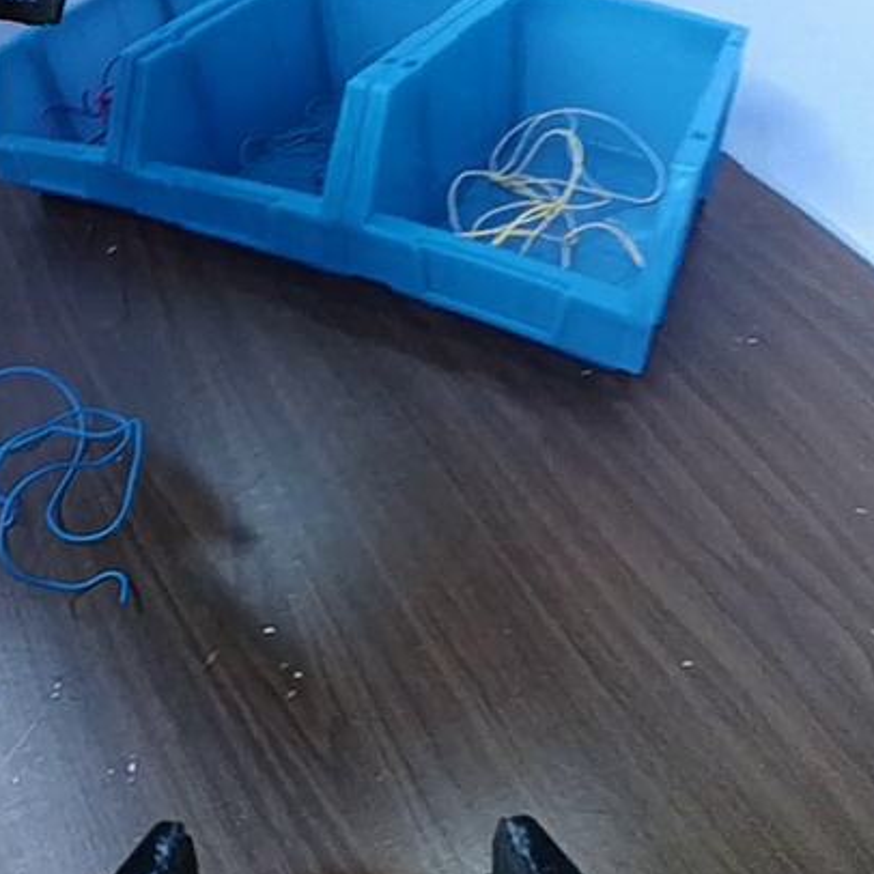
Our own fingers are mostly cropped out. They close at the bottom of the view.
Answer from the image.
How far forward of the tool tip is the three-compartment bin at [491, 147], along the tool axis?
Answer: Roughly 16.4 in.
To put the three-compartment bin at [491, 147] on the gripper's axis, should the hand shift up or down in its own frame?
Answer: Up.
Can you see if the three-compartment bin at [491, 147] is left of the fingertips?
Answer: no
